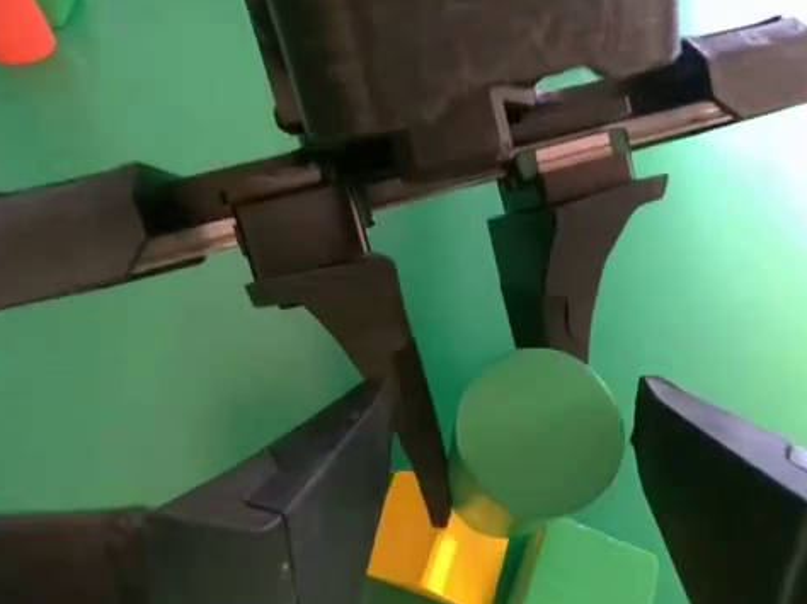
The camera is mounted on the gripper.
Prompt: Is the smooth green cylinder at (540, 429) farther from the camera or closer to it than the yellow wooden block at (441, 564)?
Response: closer

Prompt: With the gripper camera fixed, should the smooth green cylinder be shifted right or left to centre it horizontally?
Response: left

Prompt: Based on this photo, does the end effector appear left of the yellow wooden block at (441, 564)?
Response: no

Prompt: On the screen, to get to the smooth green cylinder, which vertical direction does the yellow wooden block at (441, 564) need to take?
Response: up

